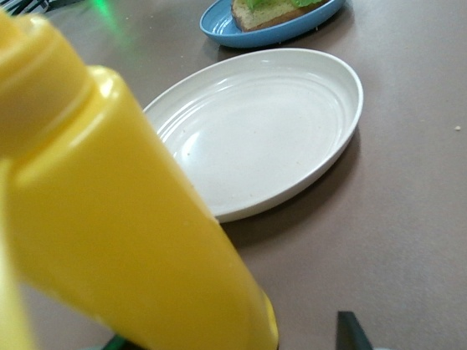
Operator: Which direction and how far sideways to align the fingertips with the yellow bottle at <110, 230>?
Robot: left 2.3 cm
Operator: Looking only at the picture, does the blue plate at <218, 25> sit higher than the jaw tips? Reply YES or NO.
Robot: YES
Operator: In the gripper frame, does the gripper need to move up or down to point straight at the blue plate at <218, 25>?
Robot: up
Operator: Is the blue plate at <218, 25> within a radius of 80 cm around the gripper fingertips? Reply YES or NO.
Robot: YES
